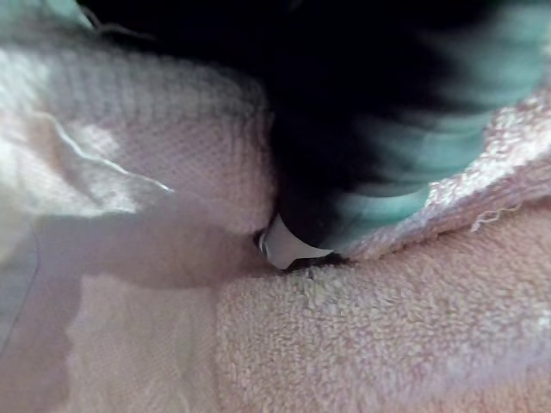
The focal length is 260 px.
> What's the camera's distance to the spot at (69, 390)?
4.9 inches
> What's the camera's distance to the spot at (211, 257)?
5.0 inches
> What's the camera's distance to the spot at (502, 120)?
2.7 inches
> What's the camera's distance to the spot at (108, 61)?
3.1 inches
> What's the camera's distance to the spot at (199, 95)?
3.1 inches
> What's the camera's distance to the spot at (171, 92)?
3.1 inches
